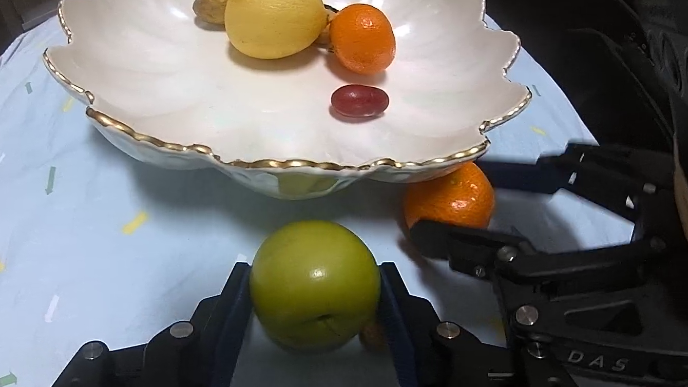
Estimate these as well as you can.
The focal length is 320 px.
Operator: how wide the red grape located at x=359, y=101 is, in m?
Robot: 0.018 m
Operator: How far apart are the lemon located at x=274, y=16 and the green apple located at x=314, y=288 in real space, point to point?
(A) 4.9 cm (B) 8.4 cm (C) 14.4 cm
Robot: C
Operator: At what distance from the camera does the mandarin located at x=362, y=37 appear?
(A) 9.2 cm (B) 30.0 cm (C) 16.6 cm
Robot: C
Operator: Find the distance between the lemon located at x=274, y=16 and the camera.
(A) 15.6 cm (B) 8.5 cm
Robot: A
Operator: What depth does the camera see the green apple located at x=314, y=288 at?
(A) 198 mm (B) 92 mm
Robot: B
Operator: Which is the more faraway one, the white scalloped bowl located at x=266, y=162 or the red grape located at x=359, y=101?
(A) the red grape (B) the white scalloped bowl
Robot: A
